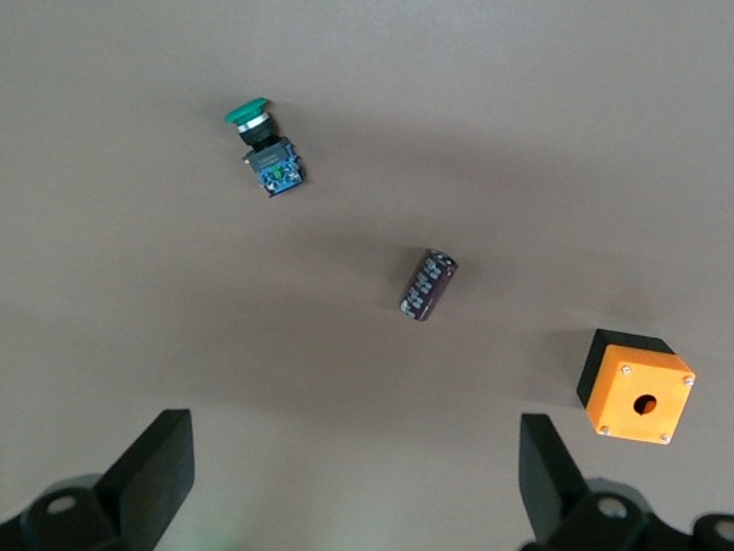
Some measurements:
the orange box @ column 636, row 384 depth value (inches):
19.5
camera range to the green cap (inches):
18.0
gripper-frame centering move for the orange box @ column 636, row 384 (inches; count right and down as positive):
8.9, 4.8
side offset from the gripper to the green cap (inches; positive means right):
-4.3
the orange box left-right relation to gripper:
right
